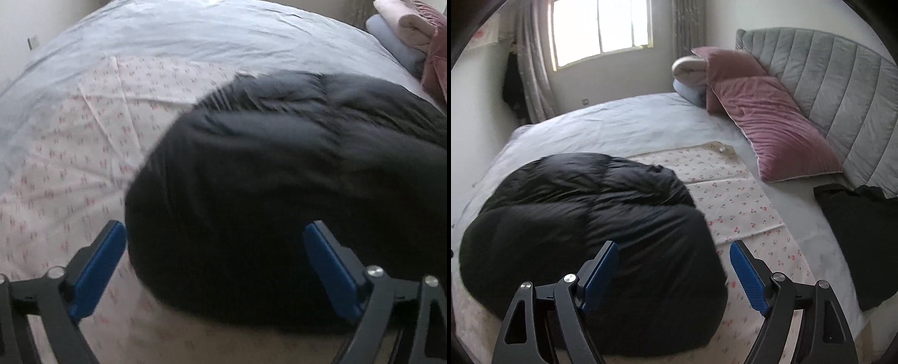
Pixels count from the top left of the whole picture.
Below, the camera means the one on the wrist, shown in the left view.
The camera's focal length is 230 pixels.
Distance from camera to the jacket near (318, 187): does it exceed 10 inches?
No
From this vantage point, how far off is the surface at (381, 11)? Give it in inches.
Somewhere near 34.4 inches.
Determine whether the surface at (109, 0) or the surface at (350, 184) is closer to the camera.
the surface at (350, 184)
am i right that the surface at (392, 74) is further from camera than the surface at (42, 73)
Yes
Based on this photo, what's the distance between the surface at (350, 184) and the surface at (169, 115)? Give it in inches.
The distance is about 14.0 inches.
